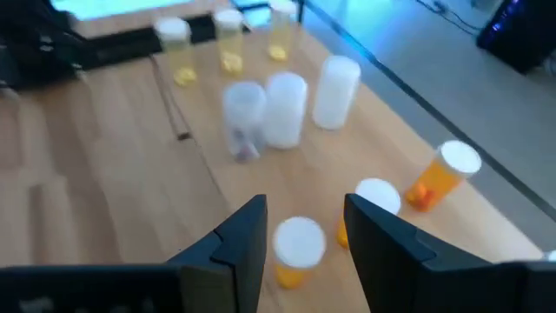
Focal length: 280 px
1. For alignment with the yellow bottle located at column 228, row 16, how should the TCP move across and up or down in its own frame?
left by 0.063m and up by 0.087m
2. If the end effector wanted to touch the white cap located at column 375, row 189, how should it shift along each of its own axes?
right by 0.043m, down by 0.020m and forward by 0.051m
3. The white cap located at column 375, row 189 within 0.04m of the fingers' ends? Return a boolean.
false
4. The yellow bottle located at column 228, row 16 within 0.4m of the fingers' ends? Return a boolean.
true
